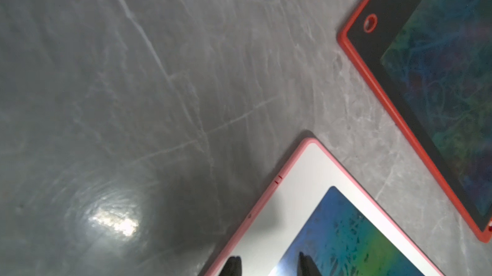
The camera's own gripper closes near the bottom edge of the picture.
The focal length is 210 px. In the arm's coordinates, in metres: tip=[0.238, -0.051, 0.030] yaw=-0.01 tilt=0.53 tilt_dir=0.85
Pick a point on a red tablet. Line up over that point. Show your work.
Red tablet: at (434, 39)
Spot straight below the gripper: (264, 243)
Gap right in the image ~ 0.120 m
Gap up in the image ~ 0.115 m
Image right, in the arm's axes = (cos(yaw), sin(yaw)) = (cos(-0.01), sin(-0.01)) = (1.000, -0.010)
Image up, in the arm's axes = (-sin(yaw), cos(yaw)) = (0.010, 1.000)
Move = gap right * image right + gap up * image up = 0.120 * (1.000, -0.010) + 0.115 * (0.010, 1.000) = (0.121, 0.114) m
Goal = tip + move = (0.238, -0.051) + (0.121, 0.114) = (0.359, 0.063) m
Length of the move = sqrt(0.121**2 + 0.114**2) = 0.166 m
Lined up before moving (within 0.02 m)? 0.166 >= 0.02, so no
